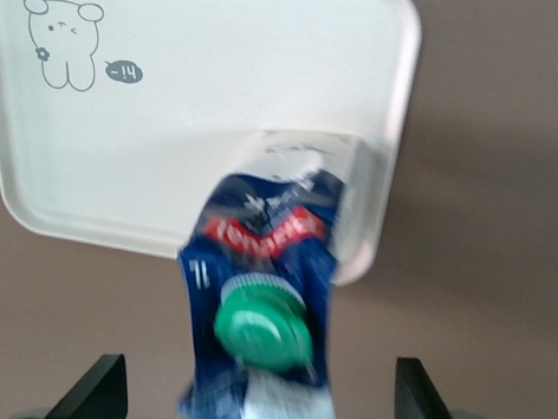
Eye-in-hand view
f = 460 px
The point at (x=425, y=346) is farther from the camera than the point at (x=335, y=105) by 2.4 inches.
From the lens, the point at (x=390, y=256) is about 14.1 inches away.
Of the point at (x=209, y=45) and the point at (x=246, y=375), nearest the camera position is the point at (x=246, y=375).
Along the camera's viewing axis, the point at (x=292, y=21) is 12.0 inches out.
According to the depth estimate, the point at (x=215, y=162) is 13.9 inches from the camera.
